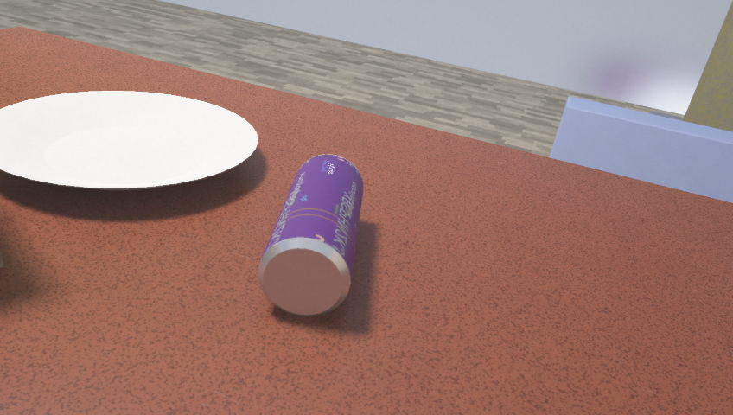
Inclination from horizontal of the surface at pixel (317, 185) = 9 deg
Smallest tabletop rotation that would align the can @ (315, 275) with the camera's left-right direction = 87 deg
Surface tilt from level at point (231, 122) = 27 deg
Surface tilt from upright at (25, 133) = 63 deg
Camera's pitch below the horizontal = 27 deg
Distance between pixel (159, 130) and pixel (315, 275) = 30.7 cm
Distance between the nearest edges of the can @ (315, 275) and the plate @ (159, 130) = 5.3 cm
